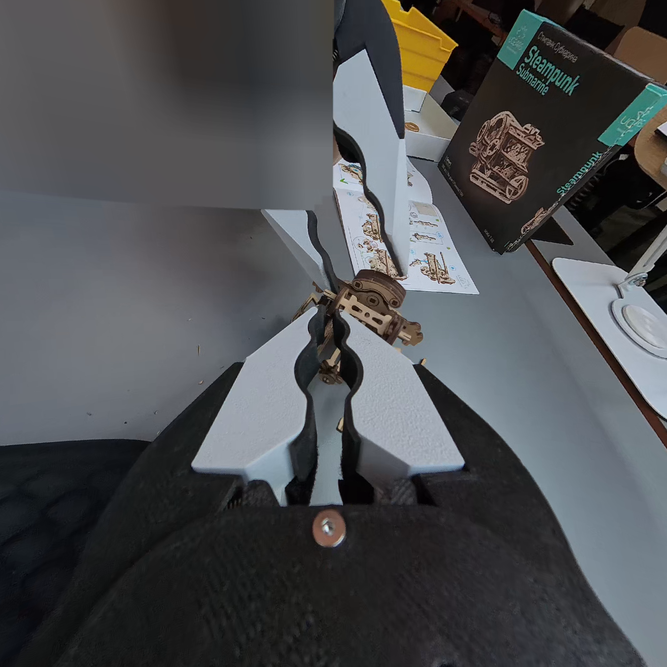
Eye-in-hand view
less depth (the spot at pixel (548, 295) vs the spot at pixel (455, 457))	The spot at pixel (455, 457)
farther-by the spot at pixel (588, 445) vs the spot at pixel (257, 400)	0.15 m
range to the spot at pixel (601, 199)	1.80 m
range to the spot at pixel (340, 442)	0.18 m
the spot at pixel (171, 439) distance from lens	0.07 m
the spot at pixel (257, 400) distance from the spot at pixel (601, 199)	2.60 m
